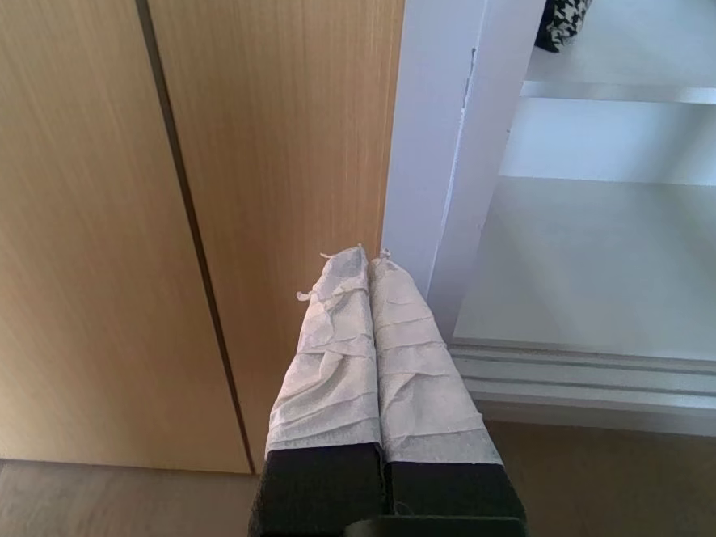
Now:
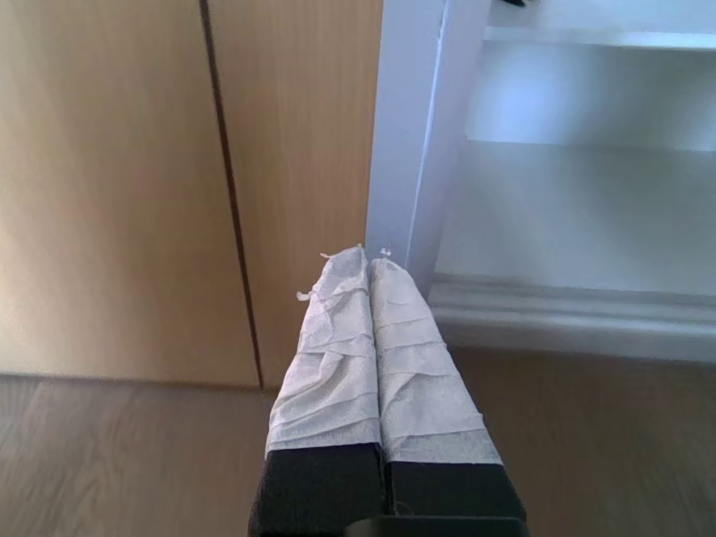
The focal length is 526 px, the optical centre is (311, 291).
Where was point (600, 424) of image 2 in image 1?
[638, 518]
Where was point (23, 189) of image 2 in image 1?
out of view
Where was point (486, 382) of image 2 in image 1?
[507, 465]
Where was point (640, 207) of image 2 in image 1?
[673, 254]
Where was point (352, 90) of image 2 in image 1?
[359, 183]
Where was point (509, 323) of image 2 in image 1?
[533, 398]
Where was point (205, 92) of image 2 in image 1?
[172, 184]
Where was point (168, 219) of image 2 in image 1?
[136, 316]
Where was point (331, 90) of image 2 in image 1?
[332, 184]
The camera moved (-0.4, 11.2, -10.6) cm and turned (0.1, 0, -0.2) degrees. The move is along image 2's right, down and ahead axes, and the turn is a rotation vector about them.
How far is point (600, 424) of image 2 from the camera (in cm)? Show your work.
In image 1: (638, 518)
Lens distortion: small
Without the rotation = (638, 518) rotated by (-0.1, 0, 0.2) degrees = (637, 520)
Parallax in y = 520 - 424 = 96 px
Pixels from centre = 520 - 291 = 229 px
Depth = (focal length * move down - pixels from centre * move ahead) / parallax = (526 * 11.2 - 229 * (-10.6)) / 96 = (5891.2 - (-2427.4)) / 96 = 8318.6 / 96 = 86.7 cm
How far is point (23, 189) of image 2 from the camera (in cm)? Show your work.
In image 1: out of view, so can't triangulate
Depth ≈ 61.8 cm
